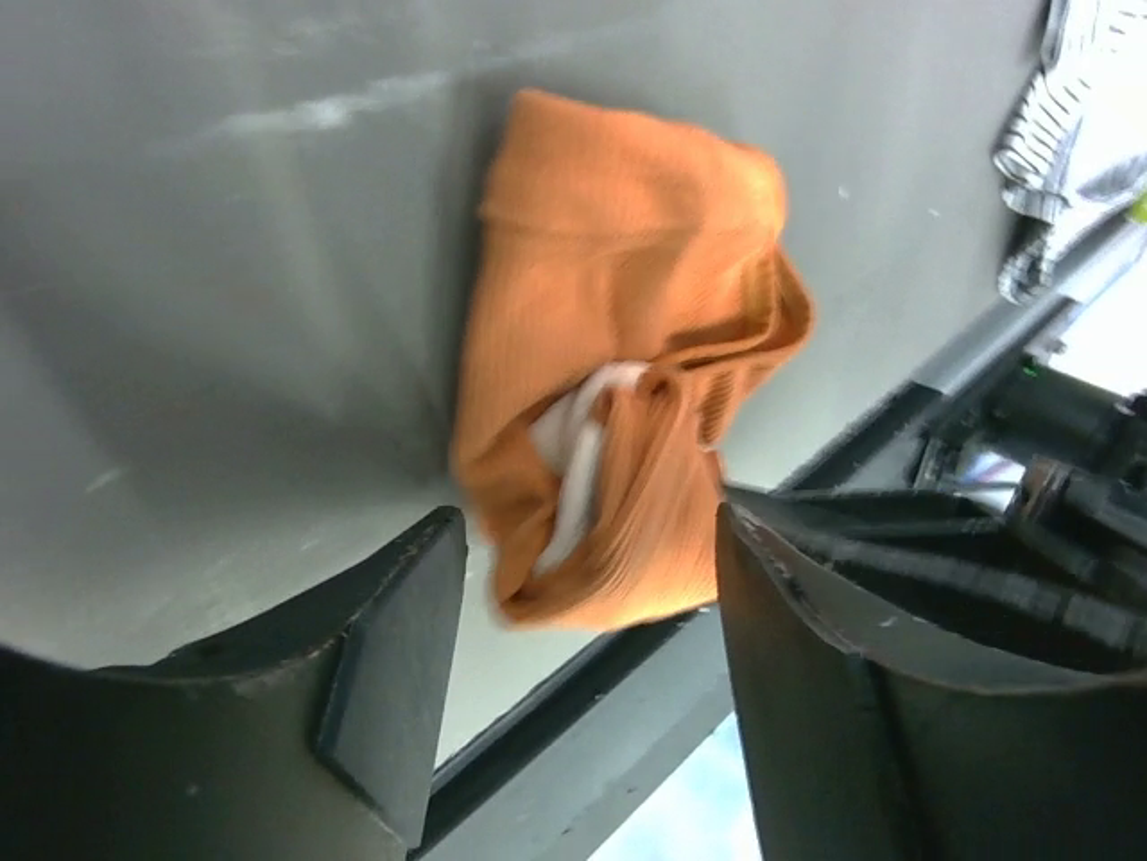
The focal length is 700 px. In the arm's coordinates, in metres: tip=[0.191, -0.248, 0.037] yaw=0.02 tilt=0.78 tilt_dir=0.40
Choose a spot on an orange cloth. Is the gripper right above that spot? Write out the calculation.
Orange cloth: at (635, 223)
Where the gripper would land: (587, 521)
Error right in the image ≈ 0.013 m
Error up in the image ≈ 0.061 m
Image right, in the arm's axes = (cos(yaw), sin(yaw)) = (cos(0.02), sin(0.02)) = (1.000, 0.020)
Image up, in the arm's axes = (-sin(yaw), cos(yaw)) = (-0.020, 1.000)
Move = error right * image right + error up * image up = 0.013 * (1.000, 0.020) + 0.061 * (-0.020, 1.000) = (0.012, 0.061) m
Target = tip + move = (0.191, -0.248) + (0.012, 0.061) = (0.203, -0.187) m
Length of the move = sqrt(0.012^2 + 0.061^2) = 0.062 m
Lined up (within 0.02 m)? 0.062 >= 0.02, so no
